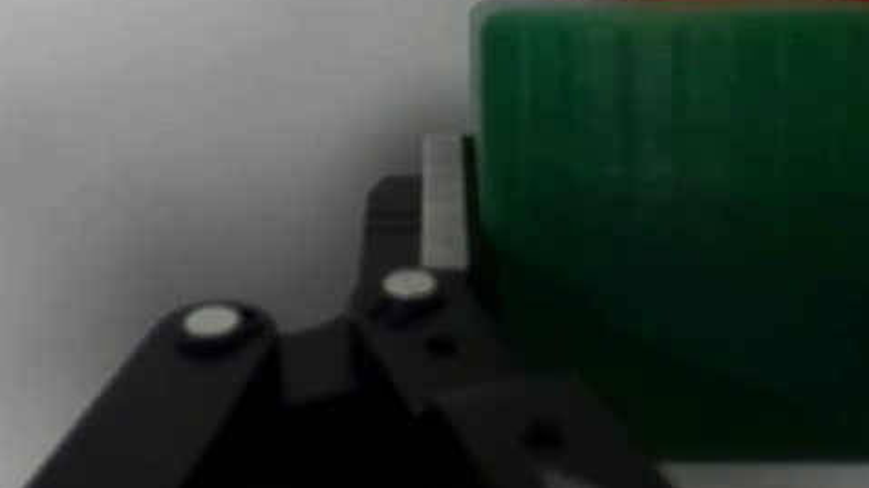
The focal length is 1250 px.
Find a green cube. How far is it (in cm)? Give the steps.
Position in the image: (714, 136)
Endpoints: (708, 0), (708, 461)
Apparent size = 461 - 0 = 461 px
Actual size ≈ 5.2 cm
Depth = focal length · actual size / apparent size = 1250 · 5.2 / 461 = 14.1 cm
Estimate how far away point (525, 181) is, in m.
0.141
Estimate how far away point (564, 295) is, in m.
0.141
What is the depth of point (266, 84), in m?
0.317
